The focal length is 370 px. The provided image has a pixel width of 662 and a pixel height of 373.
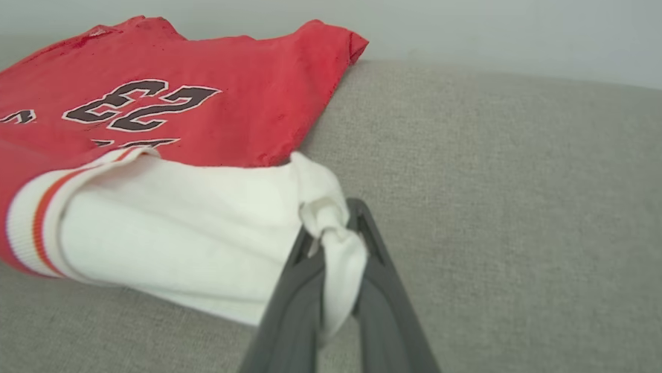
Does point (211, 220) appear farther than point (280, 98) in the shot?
No

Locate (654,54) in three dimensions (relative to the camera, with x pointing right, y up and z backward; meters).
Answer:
(0.394, 0.160, -0.424)

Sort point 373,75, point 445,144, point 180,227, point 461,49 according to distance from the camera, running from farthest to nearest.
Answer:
1. point 461,49
2. point 373,75
3. point 445,144
4. point 180,227

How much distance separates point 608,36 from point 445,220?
390 millimetres

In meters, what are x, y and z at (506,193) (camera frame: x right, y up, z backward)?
(0.111, -0.004, -0.228)

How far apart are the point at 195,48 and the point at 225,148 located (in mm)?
175

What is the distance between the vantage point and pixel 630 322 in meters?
0.178

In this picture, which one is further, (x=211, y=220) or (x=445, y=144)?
(x=445, y=144)

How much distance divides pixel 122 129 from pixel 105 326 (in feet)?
0.456

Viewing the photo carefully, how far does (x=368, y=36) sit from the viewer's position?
0.491 m

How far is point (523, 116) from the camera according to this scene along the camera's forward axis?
27.8cm

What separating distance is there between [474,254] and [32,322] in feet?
0.793

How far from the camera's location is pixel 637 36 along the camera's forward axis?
0.414 meters

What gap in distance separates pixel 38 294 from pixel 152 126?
0.127 meters

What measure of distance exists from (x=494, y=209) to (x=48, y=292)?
0.853 ft

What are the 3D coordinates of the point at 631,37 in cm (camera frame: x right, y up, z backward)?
(35.7, 17.7, -41.7)

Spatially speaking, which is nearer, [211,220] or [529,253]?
[211,220]

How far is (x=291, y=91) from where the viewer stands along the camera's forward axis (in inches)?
11.26

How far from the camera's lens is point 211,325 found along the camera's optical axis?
182mm

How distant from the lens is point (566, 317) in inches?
7.12

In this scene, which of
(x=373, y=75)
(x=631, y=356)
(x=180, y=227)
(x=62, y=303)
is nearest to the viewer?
(x=180, y=227)

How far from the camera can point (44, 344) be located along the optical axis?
0.180 meters

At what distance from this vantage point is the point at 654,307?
18.3 centimetres
